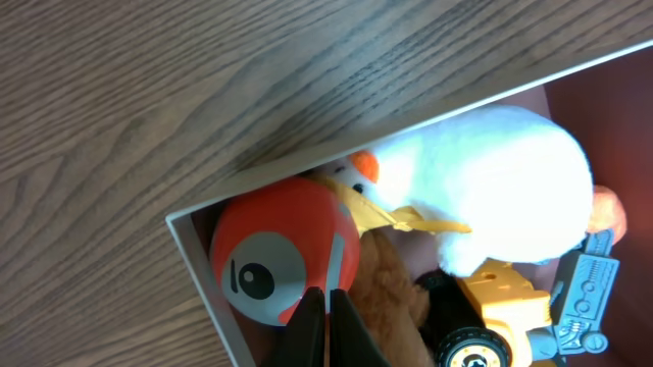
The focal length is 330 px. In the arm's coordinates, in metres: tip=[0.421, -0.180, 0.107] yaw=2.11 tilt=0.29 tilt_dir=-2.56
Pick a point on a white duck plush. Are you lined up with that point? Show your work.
White duck plush: at (486, 169)
Going straight down, the gripper lands at: (325, 281)
Offset right in the picture ≈ 0.065 m
Offset up in the picture ≈ 0.033 m
Picture right, in the arm's axes = (cos(yaw), sin(yaw)) = (cos(2.11), sin(2.11)) = (-0.513, 0.858)
Picture up, in the arm's axes = (-sin(yaw), cos(yaw)) = (-0.858, -0.513)
Move = offset right * picture right + offset up * picture up = 0.065 * (-0.513, 0.858) + 0.033 * (-0.858, -0.513) = (-0.062, 0.039) m
New position = tip + move = (0.421, -0.180) + (-0.062, 0.039) = (0.359, -0.141) m
Length of the move = sqrt((-0.062)^2 + 0.039^2) = 0.073 m
Lined up (within 0.02 m)? 0.073 >= 0.02, so no
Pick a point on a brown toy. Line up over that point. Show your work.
Brown toy: at (389, 300)
Going straight down, the gripper lands at: (325, 281)
Offset right in the picture ≈ 0.028 m
Offset up in the picture ≈ -0.026 m
Picture right, in the arm's axes = (cos(yaw), sin(yaw)) = (cos(2.11), sin(2.11)) = (-0.513, 0.858)
Picture up, in the arm's axes = (-sin(yaw), cos(yaw)) = (-0.858, -0.513)
Move = offset right * picture right + offset up * picture up = 0.028 * (-0.513, 0.858) + (-0.026) * (-0.858, -0.513) = (0.008, 0.037) m
New position = tip + move = (0.421, -0.180) + (0.008, 0.037) = (0.429, -0.143) m
Length of the move = sqrt(0.008^2 + 0.037^2) = 0.038 m
Lined up before the move (within 0.02 m)? 0.038 >= 0.02, so no
